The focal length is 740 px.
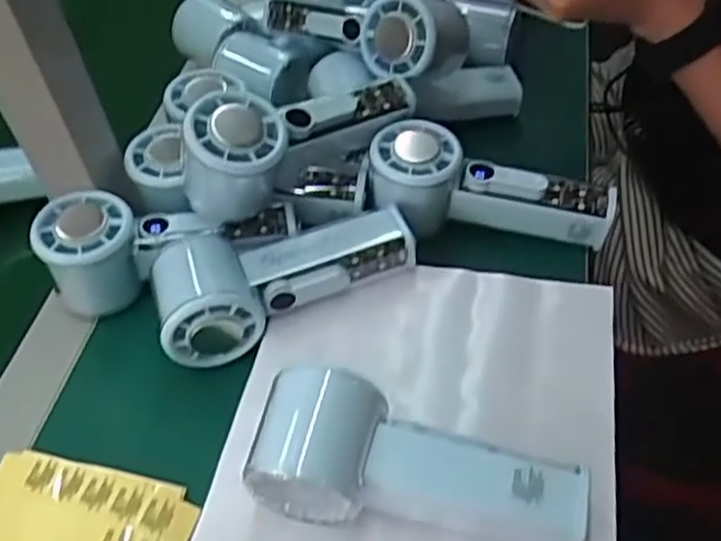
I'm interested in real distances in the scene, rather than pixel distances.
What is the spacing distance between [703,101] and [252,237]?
1.153 feet

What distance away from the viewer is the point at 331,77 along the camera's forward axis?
1.757 ft

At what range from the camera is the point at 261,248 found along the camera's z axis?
1.457 feet

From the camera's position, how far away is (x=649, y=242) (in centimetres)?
72.6

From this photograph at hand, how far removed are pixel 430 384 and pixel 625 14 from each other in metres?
0.330

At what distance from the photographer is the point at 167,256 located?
17.27 inches

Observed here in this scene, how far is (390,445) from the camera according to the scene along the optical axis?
347 millimetres

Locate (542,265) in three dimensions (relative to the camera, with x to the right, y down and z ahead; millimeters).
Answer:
(120, -4, 490)

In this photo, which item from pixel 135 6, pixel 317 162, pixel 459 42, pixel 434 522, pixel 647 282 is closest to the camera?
pixel 434 522

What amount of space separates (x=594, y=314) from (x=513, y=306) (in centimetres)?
4.7

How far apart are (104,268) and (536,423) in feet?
0.875

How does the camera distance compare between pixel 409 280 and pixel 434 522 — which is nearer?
pixel 434 522

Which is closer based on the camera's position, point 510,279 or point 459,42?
point 510,279

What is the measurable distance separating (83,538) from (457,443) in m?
0.187

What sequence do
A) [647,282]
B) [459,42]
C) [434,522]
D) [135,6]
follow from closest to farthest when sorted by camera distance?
[434,522] < [459,42] < [647,282] < [135,6]

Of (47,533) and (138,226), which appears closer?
(47,533)

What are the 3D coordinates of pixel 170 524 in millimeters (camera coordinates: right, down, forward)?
(-95, 127, 372)

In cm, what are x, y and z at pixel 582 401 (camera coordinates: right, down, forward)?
(12.0, 7.1, 40.0)

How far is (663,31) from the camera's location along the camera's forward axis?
500mm

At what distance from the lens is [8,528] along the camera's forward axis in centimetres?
36.3

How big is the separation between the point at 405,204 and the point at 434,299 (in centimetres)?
6.2

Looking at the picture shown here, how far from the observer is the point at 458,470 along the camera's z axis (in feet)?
1.130

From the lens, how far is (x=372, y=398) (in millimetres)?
352
